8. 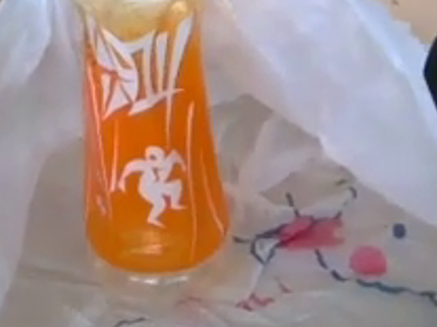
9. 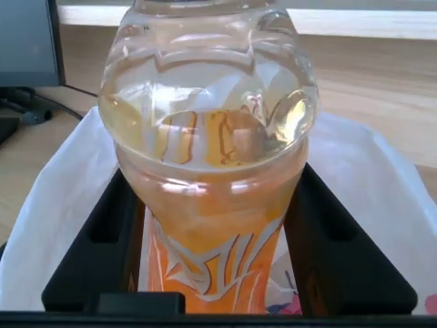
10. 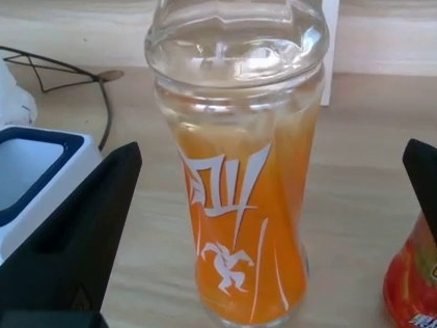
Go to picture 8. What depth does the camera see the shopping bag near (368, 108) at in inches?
14.0 inches

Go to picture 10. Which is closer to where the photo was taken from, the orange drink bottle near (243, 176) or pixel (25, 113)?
The orange drink bottle near (243, 176)

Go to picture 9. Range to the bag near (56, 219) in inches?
5.9 inches

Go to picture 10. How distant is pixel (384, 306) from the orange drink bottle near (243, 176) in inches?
6.1 inches

